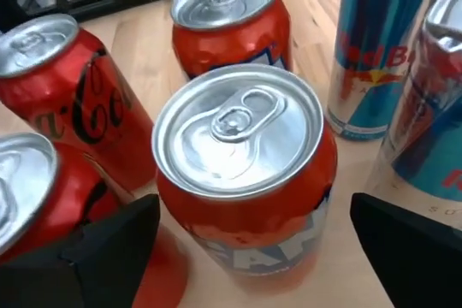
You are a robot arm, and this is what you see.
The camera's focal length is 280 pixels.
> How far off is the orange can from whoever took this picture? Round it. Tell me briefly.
About 3 inches.
